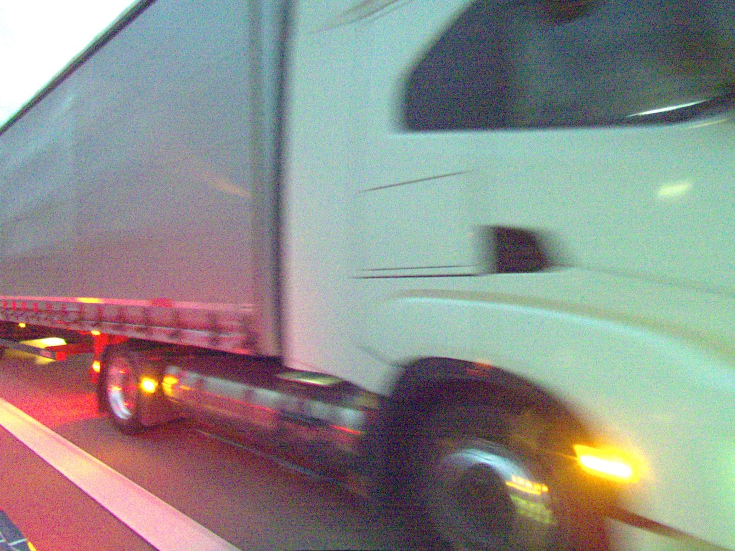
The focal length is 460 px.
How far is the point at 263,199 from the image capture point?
9.92 ft

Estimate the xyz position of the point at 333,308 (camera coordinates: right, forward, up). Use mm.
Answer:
(-201, 2646, -188)

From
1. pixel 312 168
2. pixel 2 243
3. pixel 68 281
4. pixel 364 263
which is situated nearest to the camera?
pixel 364 263

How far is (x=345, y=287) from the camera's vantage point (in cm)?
258

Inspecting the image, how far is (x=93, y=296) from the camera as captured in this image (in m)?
4.42

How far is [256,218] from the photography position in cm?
306

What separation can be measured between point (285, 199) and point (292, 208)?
0.11 m

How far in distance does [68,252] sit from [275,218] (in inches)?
141

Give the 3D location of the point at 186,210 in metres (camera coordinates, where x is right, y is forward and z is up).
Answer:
(-1.44, 3.59, 0.50)

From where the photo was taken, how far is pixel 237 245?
3197 mm

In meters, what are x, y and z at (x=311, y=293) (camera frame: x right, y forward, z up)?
(-0.34, 2.76, -0.11)

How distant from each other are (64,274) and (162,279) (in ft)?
7.89

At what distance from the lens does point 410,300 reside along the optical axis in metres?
2.37

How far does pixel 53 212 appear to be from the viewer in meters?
5.45

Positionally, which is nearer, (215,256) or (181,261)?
(215,256)

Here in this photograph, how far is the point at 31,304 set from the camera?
594cm

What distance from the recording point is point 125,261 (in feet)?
14.1

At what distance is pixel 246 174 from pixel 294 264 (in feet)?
2.15

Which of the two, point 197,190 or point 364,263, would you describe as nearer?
point 364,263

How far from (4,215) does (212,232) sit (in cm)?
569

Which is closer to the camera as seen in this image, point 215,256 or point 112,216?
point 215,256

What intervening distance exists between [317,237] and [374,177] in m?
0.49

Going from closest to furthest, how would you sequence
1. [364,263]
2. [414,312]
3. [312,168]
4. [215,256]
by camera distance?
1. [414,312]
2. [364,263]
3. [312,168]
4. [215,256]
